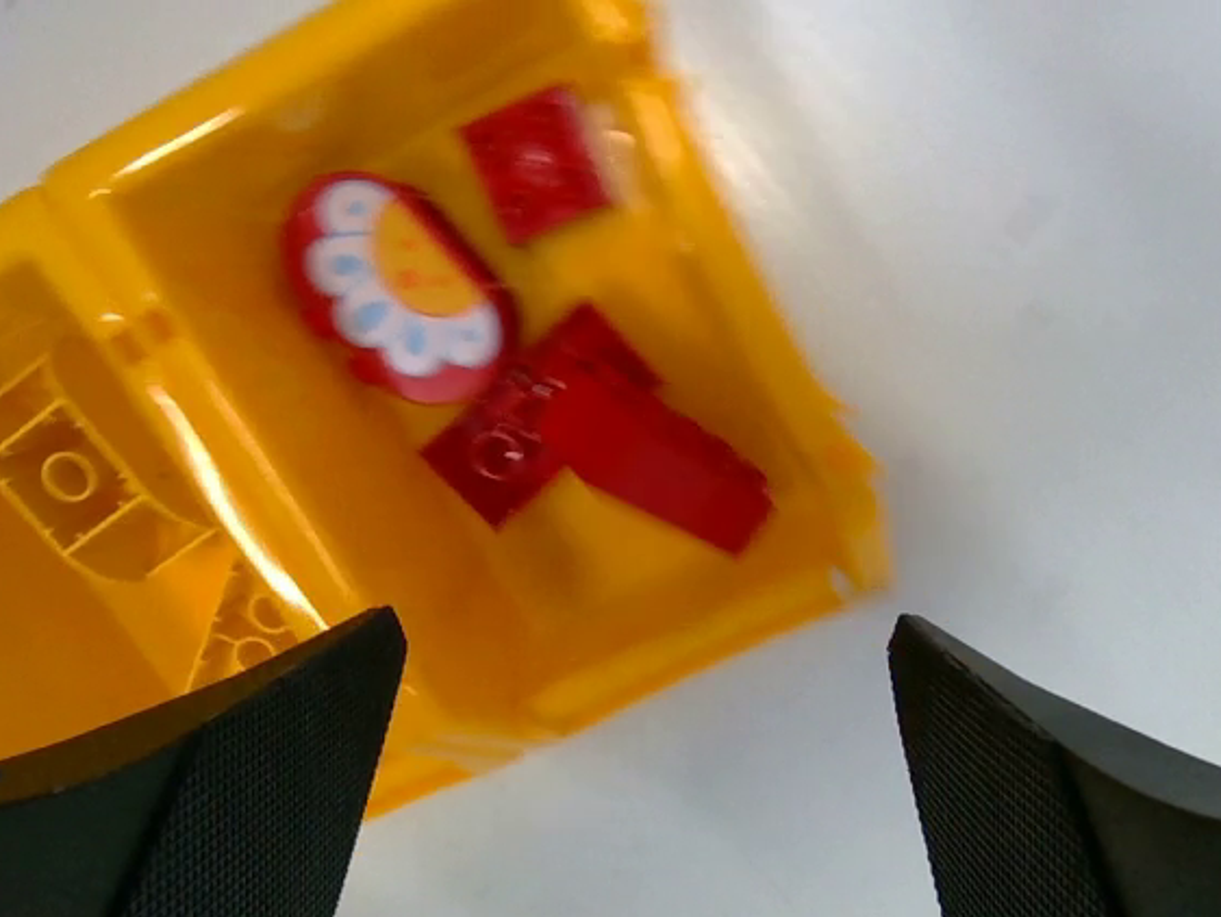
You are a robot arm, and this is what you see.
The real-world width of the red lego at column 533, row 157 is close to 31 mm.
